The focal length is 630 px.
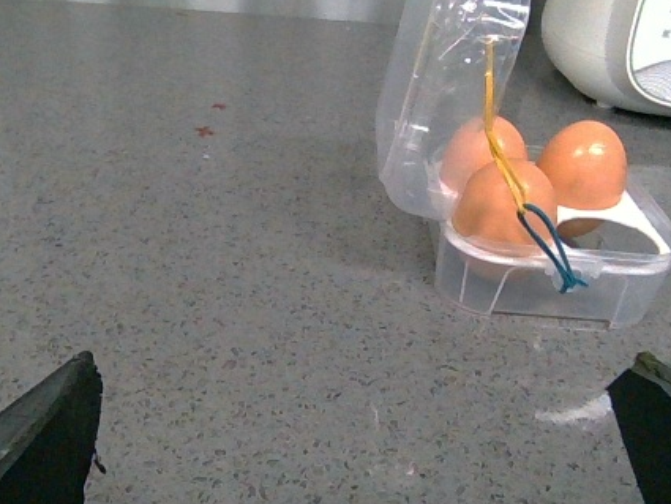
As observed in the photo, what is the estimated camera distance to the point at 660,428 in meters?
0.092

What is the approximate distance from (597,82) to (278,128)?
25.1 centimetres

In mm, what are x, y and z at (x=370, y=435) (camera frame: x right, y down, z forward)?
(11, 61, 212)

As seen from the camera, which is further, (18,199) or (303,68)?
(303,68)

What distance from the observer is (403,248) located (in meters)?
0.313

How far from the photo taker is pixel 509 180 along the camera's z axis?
257 mm

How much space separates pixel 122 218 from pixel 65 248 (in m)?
0.036

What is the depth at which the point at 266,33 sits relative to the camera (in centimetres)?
66.4

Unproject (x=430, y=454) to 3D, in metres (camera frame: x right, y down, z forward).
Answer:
(0.031, 0.066, 0.208)

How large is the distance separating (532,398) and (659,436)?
0.146 metres

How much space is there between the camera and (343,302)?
0.272 meters

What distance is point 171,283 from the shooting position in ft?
0.897

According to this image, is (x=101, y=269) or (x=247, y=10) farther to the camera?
(x=247, y=10)

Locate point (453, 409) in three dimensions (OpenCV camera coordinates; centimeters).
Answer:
(4.1, 5.6, 22.5)

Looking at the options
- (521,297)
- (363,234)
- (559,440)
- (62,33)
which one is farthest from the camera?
(62,33)

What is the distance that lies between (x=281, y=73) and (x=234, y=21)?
0.660ft

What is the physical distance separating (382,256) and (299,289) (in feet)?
0.163

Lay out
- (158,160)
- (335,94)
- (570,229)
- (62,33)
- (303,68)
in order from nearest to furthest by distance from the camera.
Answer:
(570,229)
(158,160)
(335,94)
(303,68)
(62,33)

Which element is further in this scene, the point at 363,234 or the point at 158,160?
the point at 158,160

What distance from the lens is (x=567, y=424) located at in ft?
0.739

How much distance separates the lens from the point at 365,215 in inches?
13.31

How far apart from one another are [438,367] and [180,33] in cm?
51.9

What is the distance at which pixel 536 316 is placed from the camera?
27.7 centimetres
